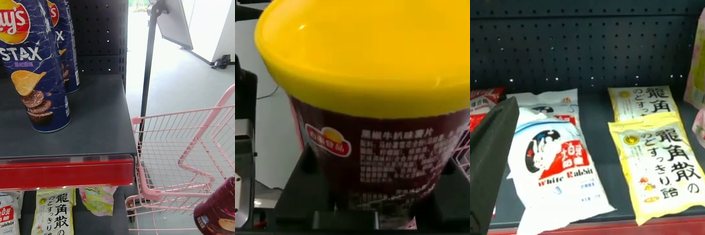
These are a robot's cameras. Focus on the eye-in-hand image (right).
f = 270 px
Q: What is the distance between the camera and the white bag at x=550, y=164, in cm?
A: 35.6 centimetres
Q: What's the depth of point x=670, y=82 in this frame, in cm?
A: 50.2 centimetres
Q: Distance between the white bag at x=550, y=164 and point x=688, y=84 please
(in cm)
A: 27.6 centimetres
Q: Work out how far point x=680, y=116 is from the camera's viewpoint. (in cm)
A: 46.0 centimetres
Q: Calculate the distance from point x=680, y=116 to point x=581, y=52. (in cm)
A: 20.3 centimetres
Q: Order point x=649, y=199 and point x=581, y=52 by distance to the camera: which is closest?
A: point x=649, y=199
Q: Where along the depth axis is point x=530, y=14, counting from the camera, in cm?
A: 41.1 centimetres
